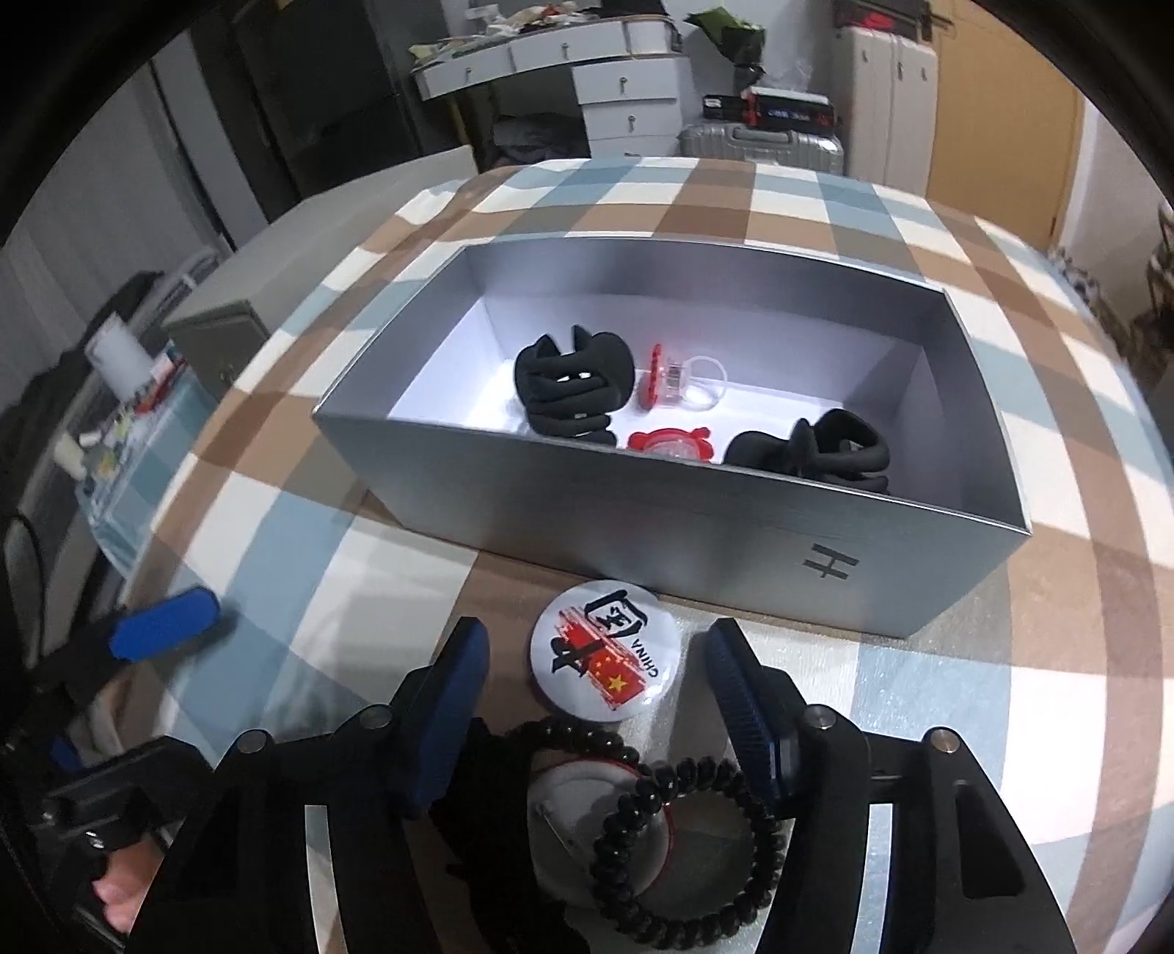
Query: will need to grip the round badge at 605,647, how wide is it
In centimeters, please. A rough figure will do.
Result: 4
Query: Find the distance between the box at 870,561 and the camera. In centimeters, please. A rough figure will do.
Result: 9
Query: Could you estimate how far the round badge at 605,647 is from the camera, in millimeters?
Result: 122
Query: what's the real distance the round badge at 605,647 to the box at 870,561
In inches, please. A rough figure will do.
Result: 3
